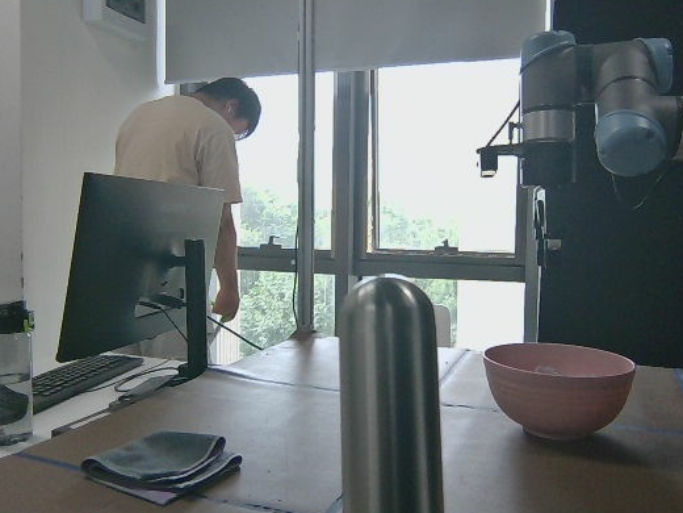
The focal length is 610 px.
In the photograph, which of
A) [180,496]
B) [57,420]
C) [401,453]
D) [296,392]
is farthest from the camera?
[57,420]

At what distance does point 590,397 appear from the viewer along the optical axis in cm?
73.0

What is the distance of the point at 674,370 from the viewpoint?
1149mm

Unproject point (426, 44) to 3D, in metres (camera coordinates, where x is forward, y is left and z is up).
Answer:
(2.455, -0.342, 0.858)

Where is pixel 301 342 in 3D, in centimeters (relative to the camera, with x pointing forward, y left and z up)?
(137.6, 9.0, -19.3)

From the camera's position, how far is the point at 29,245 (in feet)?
7.322

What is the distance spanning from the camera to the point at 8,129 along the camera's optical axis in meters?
2.152

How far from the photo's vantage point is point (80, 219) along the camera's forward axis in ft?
3.287

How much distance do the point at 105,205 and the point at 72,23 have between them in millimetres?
1644

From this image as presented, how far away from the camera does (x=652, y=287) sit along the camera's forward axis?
2031 millimetres

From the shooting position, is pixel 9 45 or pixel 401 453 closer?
pixel 401 453

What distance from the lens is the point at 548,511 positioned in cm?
59.5

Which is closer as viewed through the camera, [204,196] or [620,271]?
[204,196]

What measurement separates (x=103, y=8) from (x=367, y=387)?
2664 mm

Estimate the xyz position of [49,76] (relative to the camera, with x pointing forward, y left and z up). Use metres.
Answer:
(2.251, 1.072, 0.658)

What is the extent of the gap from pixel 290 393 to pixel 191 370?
350mm

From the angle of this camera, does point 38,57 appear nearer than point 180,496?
No

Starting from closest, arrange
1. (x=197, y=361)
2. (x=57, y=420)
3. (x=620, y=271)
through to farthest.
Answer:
(x=57, y=420), (x=197, y=361), (x=620, y=271)

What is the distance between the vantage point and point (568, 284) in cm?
212.6

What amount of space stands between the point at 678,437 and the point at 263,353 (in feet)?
2.522

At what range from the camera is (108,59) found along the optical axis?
2522mm

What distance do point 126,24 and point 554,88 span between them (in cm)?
225.2

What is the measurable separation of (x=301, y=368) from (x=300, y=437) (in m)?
0.347
